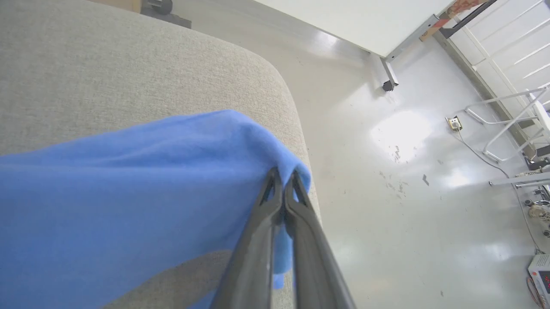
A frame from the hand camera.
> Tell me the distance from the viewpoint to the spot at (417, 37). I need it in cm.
103.7 centimeters
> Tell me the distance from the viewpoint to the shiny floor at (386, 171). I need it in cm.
88.1 centimeters
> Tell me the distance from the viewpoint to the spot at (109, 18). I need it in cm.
20.3 centimeters
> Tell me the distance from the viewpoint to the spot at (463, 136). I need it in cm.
138.1 centimeters
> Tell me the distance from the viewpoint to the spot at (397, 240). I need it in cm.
74.7 centimeters
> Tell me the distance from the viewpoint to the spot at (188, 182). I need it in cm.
12.2 centimeters
